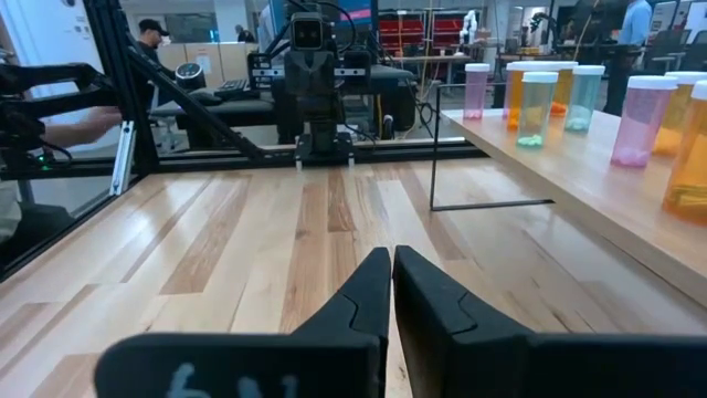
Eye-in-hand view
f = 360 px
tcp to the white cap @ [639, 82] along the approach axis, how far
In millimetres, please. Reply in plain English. Projected onto the approach axis, the distance from the fingertips to the white cap @ [639, 82] comes to 156 millimetres.
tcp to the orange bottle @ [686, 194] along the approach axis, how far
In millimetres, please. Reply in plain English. Projected onto the approach axis, the distance from the fingertips to the orange bottle @ [686, 194] comes to 79 millimetres.
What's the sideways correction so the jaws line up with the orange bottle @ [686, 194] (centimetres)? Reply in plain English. The side offset from the fingertips to the orange bottle @ [686, 194] works out to 16 centimetres to the right.
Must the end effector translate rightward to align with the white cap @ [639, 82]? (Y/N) Y
